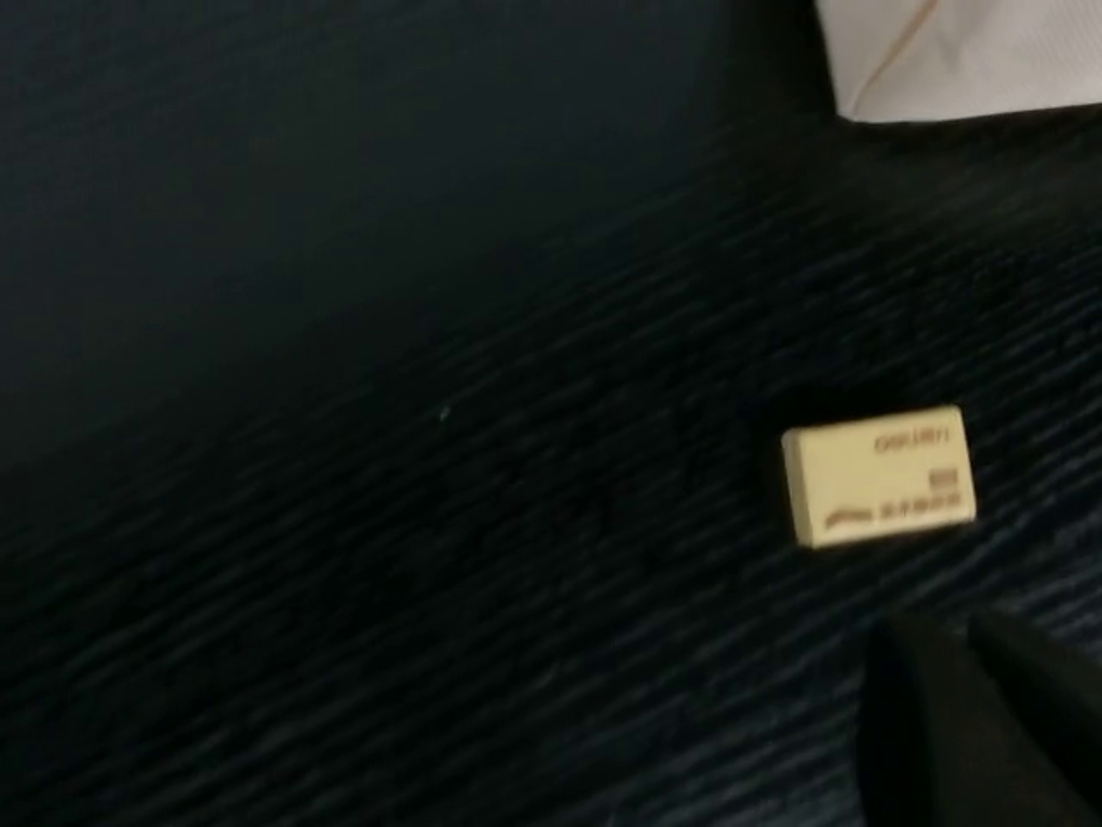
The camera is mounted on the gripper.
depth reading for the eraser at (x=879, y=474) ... 203 mm.
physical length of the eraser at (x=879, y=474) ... 35 mm.
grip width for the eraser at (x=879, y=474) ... 23 mm.
